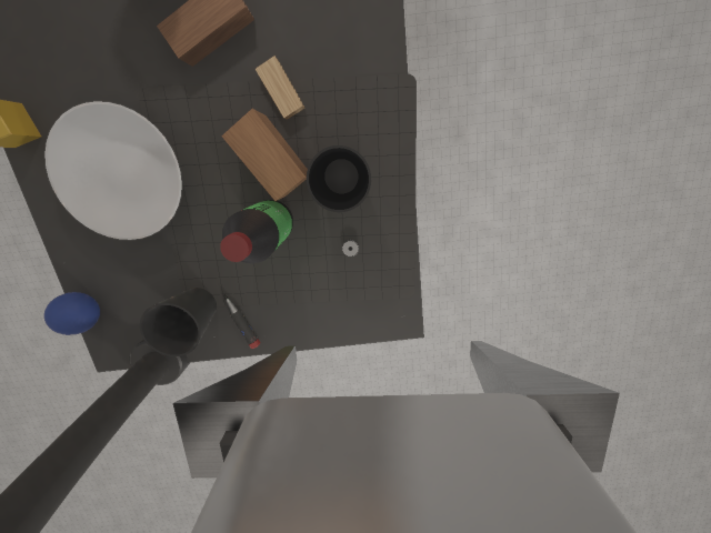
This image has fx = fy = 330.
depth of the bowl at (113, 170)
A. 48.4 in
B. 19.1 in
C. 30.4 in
B. 19.1 in
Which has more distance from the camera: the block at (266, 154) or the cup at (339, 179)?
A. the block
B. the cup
B. the cup
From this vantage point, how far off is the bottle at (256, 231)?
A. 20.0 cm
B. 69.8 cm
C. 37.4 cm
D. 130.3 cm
C. 37.4 cm
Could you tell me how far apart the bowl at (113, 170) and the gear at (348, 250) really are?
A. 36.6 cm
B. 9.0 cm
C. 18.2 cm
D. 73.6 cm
A. 36.6 cm
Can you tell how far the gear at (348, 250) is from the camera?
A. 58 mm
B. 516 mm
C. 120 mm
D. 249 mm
B. 516 mm
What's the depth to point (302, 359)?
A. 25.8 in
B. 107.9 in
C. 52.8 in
C. 52.8 in
